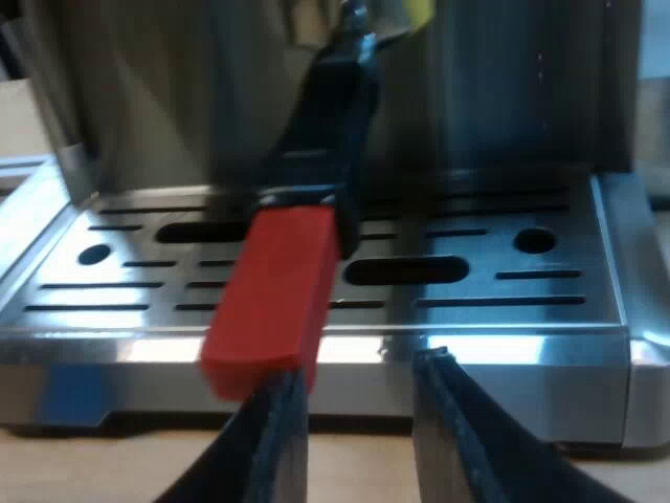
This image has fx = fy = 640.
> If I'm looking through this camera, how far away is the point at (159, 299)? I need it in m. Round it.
Depth: 0.30 m.
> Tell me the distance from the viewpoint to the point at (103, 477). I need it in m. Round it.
Depth: 0.29 m.
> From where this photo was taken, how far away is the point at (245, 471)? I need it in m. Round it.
Somewhere near 0.08 m.
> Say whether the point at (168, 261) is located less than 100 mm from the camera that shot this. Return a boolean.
false
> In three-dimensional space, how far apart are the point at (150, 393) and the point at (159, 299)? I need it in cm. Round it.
About 4 cm, straight-line.
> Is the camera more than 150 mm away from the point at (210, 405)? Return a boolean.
true
